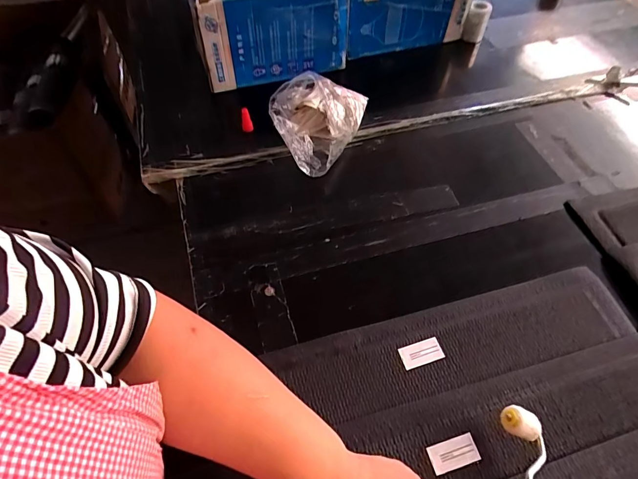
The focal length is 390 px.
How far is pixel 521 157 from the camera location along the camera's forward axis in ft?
2.158

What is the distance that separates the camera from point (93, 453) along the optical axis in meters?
0.213

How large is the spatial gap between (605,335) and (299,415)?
1.282 feet

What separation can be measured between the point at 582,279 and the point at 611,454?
21.3cm

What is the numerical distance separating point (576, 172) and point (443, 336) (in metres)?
0.391

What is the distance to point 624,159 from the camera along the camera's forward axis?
2.116 feet

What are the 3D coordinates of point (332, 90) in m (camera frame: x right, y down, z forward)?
(0.023, -0.259, 0.677)

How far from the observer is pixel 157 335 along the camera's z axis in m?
0.304

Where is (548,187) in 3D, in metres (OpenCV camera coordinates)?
(0.363, -0.082, 0.617)

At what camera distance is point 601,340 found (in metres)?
0.467

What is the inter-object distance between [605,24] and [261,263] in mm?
1003

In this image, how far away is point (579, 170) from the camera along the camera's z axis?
0.640 metres

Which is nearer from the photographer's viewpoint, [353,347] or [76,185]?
[353,347]

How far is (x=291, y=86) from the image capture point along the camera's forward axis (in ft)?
2.140

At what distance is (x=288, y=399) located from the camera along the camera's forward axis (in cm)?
33.7

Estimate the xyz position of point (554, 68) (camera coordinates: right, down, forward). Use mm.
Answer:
(489, -356, 811)

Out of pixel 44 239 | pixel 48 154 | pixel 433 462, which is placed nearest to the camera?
pixel 44 239

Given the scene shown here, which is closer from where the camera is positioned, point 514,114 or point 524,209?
point 524,209

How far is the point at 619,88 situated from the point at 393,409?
0.758 meters

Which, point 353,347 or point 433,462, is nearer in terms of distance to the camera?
point 433,462

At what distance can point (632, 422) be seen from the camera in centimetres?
41.1

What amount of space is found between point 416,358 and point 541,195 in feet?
1.134

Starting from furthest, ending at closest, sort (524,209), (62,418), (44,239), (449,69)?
(449,69), (524,209), (44,239), (62,418)
